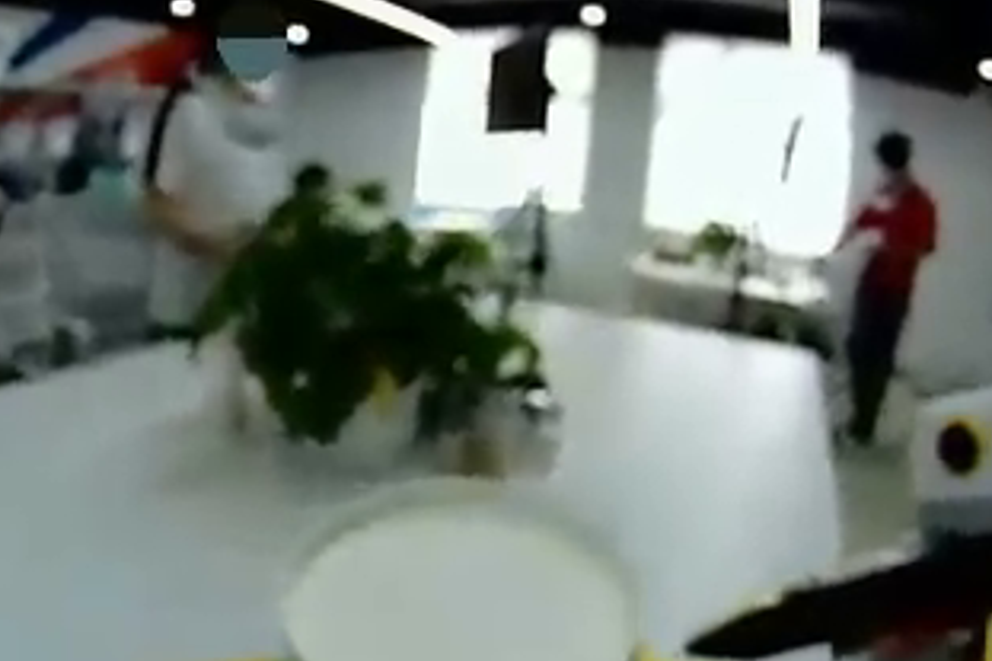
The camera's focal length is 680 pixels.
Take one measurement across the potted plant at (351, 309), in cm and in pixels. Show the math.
Actual span ≈ 33.0 cm
Endpoints: (257, 233), (486, 417)
Span in the image = √((486 − 257)² + (417 − 233)²) = 294 px
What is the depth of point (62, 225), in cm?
217.7
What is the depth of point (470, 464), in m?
0.779
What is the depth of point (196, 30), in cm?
513.4
